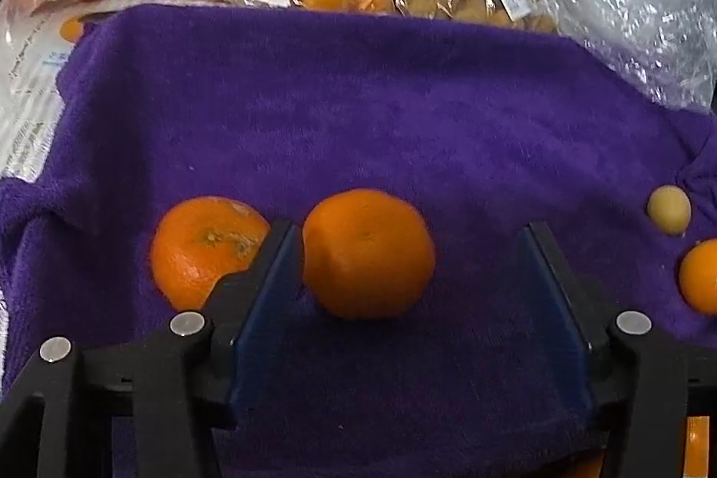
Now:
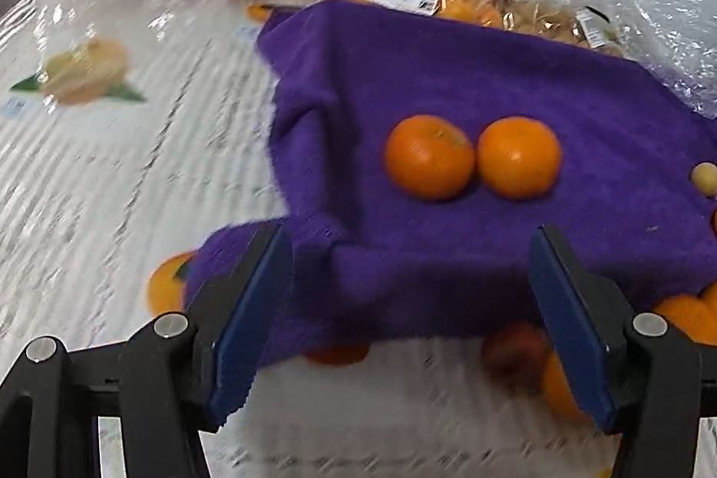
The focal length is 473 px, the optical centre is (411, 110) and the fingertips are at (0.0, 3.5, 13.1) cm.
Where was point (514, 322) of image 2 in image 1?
out of view
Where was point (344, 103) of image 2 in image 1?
[120, 170]
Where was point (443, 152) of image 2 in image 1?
[221, 263]
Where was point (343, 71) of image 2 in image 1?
[138, 112]
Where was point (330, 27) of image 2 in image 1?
[118, 52]
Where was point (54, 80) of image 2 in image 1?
out of view
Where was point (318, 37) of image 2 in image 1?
[87, 73]
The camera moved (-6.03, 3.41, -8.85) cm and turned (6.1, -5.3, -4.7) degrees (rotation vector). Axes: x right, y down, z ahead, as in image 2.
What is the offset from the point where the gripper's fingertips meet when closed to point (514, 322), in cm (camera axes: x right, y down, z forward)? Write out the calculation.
In image 1: out of view, so can't triangulate
Estimated depth ~ 16.2 cm
Right of the camera ~ 3.9 cm
Down from the camera ~ 8.0 cm
Offset = (right, down, depth) - fingertips = (3.9, 8.0, 16.2) - (0.0, 3.5, 13.1) = (3.9, 4.5, 3.1) cm
Between the fingers? no
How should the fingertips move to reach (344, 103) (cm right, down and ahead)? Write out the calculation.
In image 1: (120, 170)
Lens distortion: too large to triangulate
Estimated depth ~ 25.7 cm
Right of the camera = (x - centre x) * depth / focal length = (344 - 411) * 25.7 / 473 = -3.6 cm
Down from the camera = (y - centre y) * depth / focal length = (103 - 110) * 25.7 / 473 = -0.4 cm
Offset = (right, down, depth) - fingertips = (-3.6, -0.4, 25.7) - (0.0, 3.5, 13.1) = (-3.6, -3.9, 12.6) cm
Between the fingers? no
